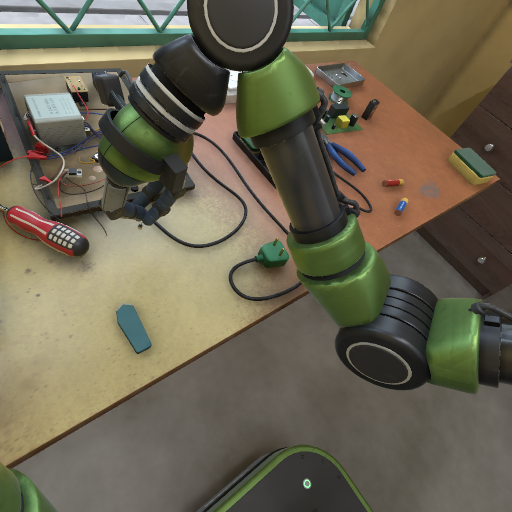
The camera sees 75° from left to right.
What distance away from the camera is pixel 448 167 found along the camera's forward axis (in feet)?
2.662

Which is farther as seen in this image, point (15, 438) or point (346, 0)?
point (346, 0)

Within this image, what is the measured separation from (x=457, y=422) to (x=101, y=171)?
147.8 centimetres

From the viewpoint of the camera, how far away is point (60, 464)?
88.9cm

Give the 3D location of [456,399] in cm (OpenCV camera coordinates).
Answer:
(80.1, 57.3, 132.5)

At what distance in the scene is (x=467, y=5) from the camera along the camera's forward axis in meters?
1.359

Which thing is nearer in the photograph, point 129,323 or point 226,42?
point 226,42

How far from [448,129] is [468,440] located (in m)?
1.616

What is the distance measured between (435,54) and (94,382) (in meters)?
1.855

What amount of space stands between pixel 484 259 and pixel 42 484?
188.3cm

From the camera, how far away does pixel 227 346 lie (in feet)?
3.930

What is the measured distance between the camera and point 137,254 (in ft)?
1.461

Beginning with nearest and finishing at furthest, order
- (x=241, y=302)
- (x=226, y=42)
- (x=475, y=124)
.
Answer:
(x=226, y=42) < (x=241, y=302) < (x=475, y=124)

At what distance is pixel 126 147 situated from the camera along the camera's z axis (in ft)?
0.857

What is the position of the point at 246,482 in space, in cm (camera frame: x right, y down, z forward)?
(-2.2, 52.3, 76.6)

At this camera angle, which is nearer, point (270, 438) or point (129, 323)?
point (129, 323)

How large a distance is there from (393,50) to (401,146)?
0.752 m

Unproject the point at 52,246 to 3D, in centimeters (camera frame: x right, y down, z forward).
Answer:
(-24.6, -1.1, 40.0)

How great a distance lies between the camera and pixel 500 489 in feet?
3.826

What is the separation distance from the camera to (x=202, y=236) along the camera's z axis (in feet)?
1.613

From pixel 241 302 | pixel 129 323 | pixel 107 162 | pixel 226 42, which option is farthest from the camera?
pixel 241 302

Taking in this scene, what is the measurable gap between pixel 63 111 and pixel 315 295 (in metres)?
0.440

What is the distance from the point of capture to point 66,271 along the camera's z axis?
0.406 meters
